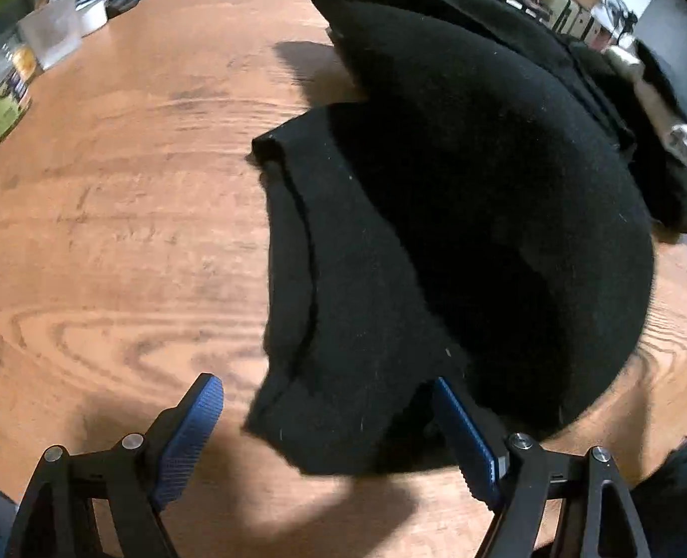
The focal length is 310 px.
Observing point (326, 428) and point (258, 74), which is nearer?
point (326, 428)

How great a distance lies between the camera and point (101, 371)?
0.107 metres

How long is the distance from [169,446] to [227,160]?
15.0cm

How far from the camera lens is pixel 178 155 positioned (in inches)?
6.02

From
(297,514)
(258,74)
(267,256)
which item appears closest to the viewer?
(297,514)

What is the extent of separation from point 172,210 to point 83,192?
7.7 cm

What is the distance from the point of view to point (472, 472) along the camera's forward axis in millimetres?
67

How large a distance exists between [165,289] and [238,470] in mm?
89

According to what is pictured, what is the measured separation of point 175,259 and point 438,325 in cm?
12.8

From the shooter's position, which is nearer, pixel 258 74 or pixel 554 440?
pixel 554 440

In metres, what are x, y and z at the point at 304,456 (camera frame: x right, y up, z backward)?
(-0.016, -0.073, -0.109)

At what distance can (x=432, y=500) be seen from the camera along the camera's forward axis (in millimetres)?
109

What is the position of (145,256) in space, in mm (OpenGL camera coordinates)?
(-99, 13, -129)

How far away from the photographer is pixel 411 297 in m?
0.136

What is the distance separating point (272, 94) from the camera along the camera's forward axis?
18.7 cm

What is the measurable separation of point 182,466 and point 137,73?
309 millimetres

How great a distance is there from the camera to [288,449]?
109 mm

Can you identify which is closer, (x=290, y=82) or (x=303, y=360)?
(x=303, y=360)

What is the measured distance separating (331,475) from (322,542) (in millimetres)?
35

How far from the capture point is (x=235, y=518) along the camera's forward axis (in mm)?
95

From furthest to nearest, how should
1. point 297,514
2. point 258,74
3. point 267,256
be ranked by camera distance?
point 258,74 > point 267,256 > point 297,514

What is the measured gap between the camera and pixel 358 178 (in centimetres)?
15.8

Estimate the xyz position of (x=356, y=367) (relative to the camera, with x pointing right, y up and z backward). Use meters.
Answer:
(0.005, -0.037, -0.123)
